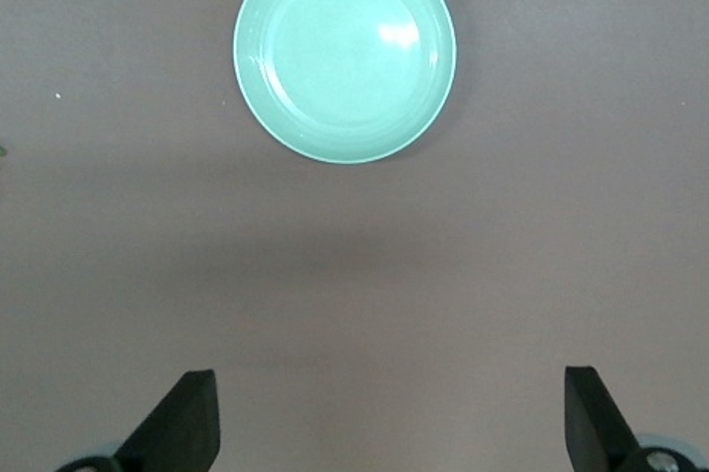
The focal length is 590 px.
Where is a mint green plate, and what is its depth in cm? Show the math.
Location: (345, 50)
Edge pixels: (233, 50), (456, 50)
Span in pixels = 456 - 233 = 223 px
True span ≈ 19.9 cm
Distance = focal length * true span / span in pixels = 590 * 19.9 / 223 = 52.7 cm
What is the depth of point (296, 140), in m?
0.540
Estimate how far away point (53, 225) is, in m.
0.573
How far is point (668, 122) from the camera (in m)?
0.550
